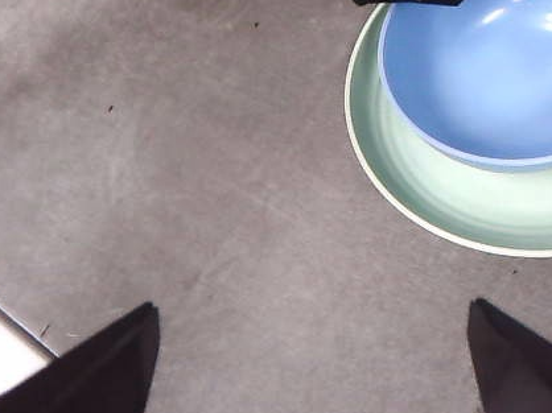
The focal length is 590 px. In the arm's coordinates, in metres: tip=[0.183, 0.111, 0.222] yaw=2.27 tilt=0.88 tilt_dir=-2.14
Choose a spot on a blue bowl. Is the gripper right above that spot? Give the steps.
Blue bowl: at (523, 77)
Going straight down, the gripper lands at: (450, 408)
Error right in the image ≈ 0.060 m
Error up in the image ≈ 0.178 m
Image right, in the arm's axes = (cos(yaw), sin(yaw)) = (cos(2.27), sin(2.27)) = (-0.644, 0.765)
Image up, in the arm's axes = (-sin(yaw), cos(yaw)) = (-0.765, -0.644)
Move = error right × image right + error up × image up = 0.060 × (-0.644, 0.765) + 0.178 × (-0.765, -0.644) = (-0.175, -0.069) m
Target = tip + move = (0.183, 0.111) + (-0.175, -0.069) = (0.008, 0.042) m
Distance to move = √((-0.175)² + (-0.069)²) = 0.188 m
Lined up (within 0.02 m)? 0.188 ≥ 0.02, so no
